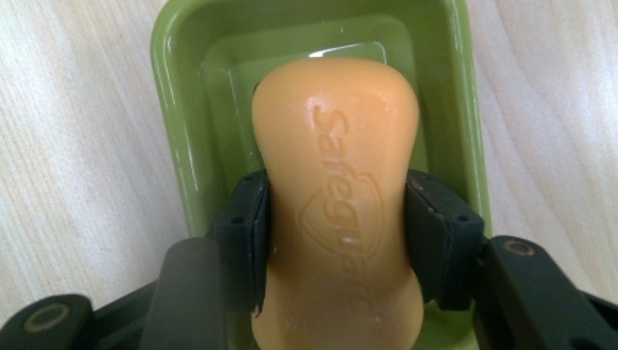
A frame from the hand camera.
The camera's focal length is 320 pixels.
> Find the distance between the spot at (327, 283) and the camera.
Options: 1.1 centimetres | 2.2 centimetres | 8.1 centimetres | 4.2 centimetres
8.1 centimetres
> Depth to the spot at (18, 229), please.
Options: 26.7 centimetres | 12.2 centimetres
12.2 centimetres
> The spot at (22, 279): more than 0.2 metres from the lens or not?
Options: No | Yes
No
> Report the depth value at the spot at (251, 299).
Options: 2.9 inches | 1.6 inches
2.9 inches
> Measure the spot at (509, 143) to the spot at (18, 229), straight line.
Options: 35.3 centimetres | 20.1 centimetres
20.1 centimetres
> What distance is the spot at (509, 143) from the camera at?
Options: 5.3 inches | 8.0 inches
5.3 inches
